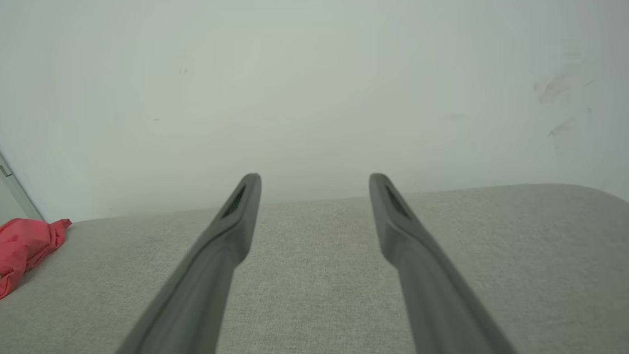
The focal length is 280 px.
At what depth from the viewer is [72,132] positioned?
0.66 m

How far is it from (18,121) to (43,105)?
0.366 feet

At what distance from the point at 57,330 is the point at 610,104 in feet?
3.11

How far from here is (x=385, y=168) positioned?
60.5cm

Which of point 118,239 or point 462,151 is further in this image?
point 462,151

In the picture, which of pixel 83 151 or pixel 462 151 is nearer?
pixel 462 151

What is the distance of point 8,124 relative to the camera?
66.9 cm

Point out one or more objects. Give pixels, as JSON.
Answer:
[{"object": "garment", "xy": [6, 253]}]

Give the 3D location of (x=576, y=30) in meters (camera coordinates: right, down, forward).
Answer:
(0.468, -0.261, 0.454)

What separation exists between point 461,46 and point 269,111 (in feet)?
1.28

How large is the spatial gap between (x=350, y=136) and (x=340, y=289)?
1.195 ft

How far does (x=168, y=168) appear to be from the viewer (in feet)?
2.20

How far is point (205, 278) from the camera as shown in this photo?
0.07m

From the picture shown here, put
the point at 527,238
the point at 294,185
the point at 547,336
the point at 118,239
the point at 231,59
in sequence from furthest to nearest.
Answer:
the point at 294,185
the point at 231,59
the point at 118,239
the point at 527,238
the point at 547,336

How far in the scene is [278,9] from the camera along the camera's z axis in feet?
1.61

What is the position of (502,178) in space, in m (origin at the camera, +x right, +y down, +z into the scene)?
(0.410, 0.002, 0.588)

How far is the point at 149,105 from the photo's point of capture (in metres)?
0.60

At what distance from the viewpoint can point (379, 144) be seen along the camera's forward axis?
1.915 feet
